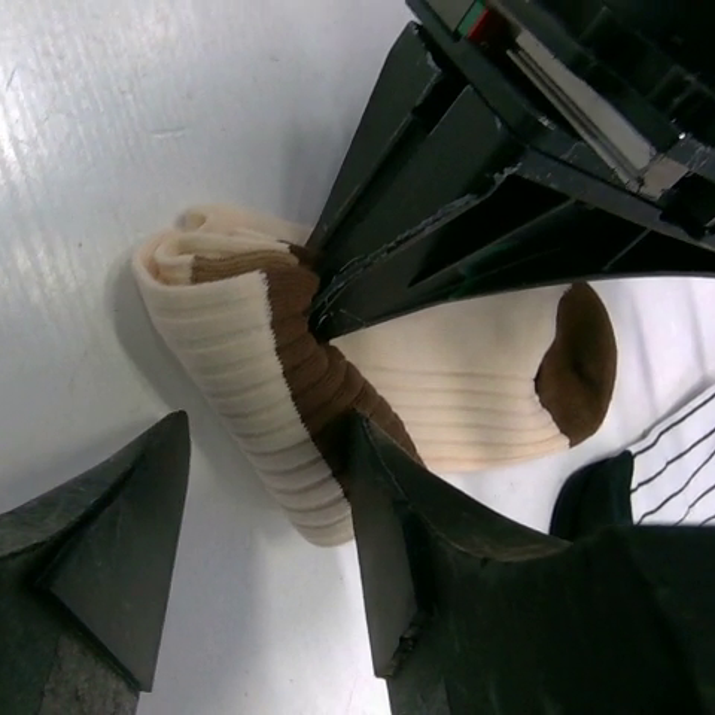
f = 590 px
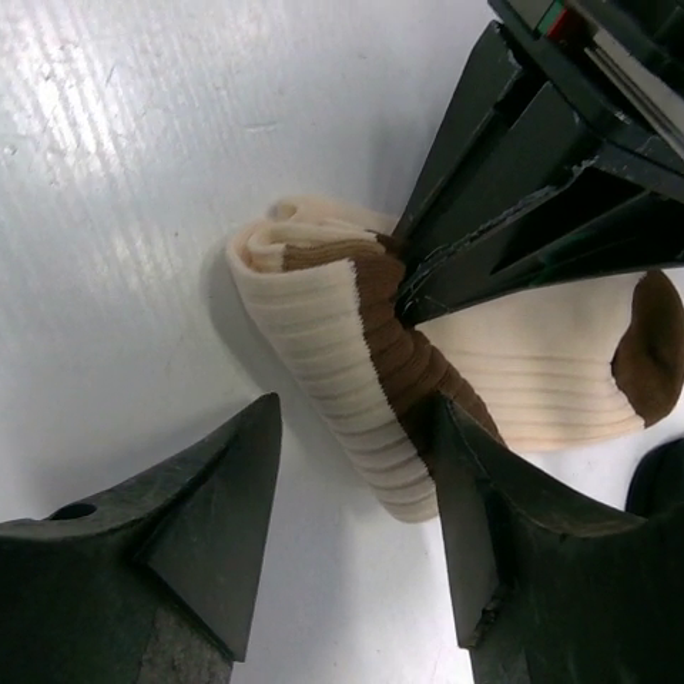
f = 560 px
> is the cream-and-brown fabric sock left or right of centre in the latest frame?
right
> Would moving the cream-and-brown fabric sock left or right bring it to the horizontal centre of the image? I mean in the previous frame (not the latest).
left
